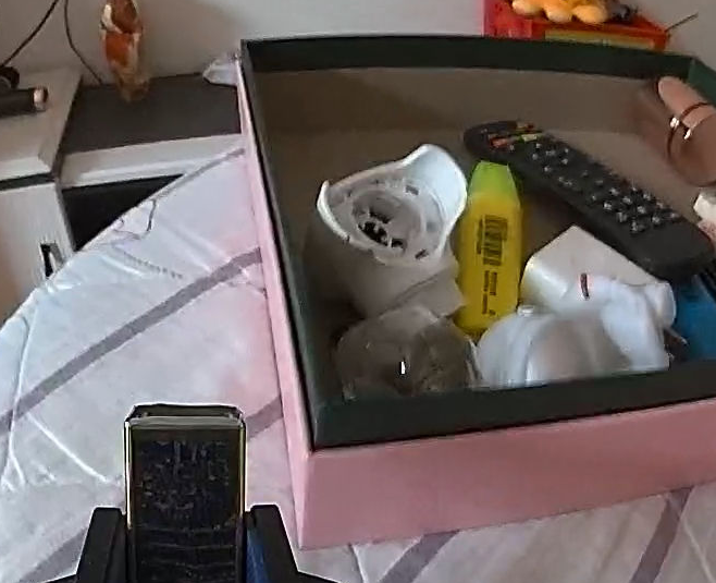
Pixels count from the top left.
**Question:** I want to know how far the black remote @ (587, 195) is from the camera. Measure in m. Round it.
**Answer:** 0.28 metres.

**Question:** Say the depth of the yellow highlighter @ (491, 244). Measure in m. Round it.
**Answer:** 0.26 metres.

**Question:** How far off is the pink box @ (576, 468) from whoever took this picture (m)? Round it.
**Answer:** 0.17 metres.

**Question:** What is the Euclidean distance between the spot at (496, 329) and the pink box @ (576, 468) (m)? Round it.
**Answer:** 0.04 metres.

